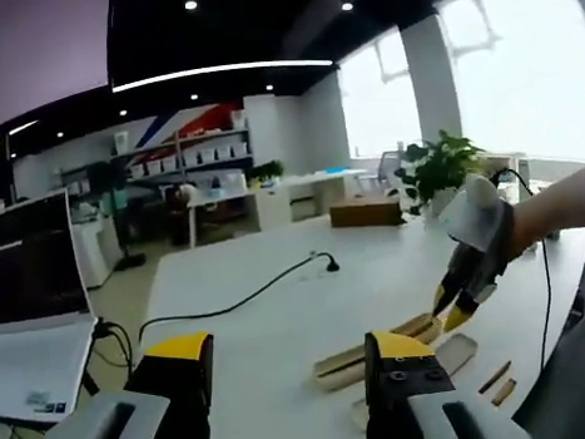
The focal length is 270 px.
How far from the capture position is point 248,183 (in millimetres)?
3730

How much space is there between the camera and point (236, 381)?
1.221ft

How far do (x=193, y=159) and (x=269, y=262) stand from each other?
5182 mm

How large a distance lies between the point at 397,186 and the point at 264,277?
81.6 centimetres

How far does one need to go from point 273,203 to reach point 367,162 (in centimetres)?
215.0

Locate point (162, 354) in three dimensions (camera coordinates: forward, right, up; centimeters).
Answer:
(8.4, -5.1, -5.2)

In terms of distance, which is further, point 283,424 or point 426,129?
point 426,129

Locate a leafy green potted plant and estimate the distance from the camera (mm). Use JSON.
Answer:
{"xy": [441, 169], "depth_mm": 1012}

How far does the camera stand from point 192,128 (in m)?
5.428

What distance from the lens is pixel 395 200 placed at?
107.2cm

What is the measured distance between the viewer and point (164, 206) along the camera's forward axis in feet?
16.048

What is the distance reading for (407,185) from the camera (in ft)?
3.535

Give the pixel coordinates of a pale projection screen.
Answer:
(11, 45)

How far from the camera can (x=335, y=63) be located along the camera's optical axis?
15.065 ft

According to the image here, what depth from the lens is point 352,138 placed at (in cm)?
480.7

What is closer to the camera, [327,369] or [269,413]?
[269,413]

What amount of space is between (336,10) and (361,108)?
1.902 m

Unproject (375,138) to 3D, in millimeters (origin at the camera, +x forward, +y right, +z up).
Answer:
(4236, 1406, 1378)

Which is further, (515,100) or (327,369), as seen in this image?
(515,100)
